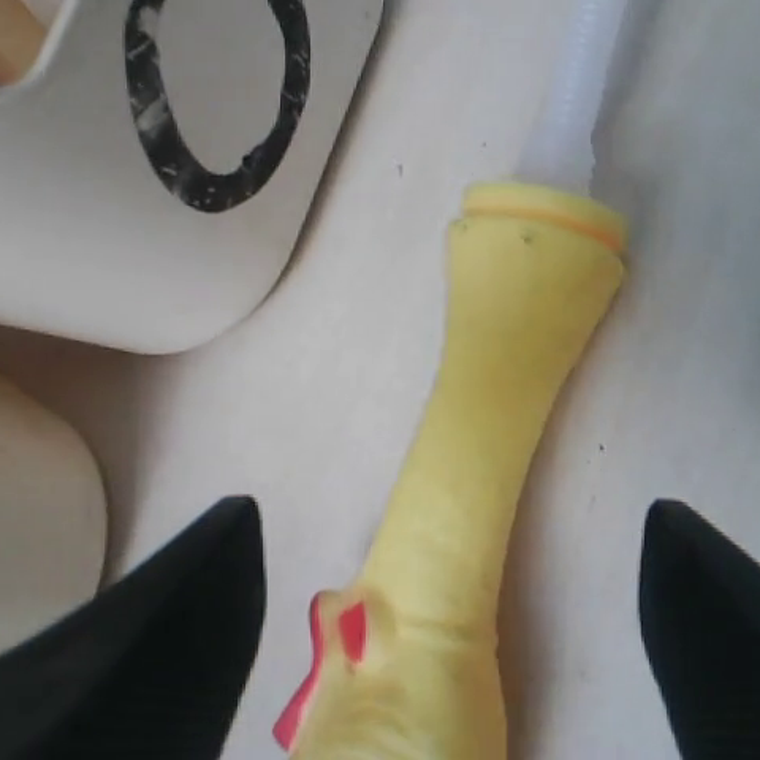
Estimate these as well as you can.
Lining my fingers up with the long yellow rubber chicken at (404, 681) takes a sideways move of 1.0 centimetres left.
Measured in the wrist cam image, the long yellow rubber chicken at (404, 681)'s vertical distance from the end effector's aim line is 4.2 centimetres down.
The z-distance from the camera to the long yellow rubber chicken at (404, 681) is 15.1 centimetres.
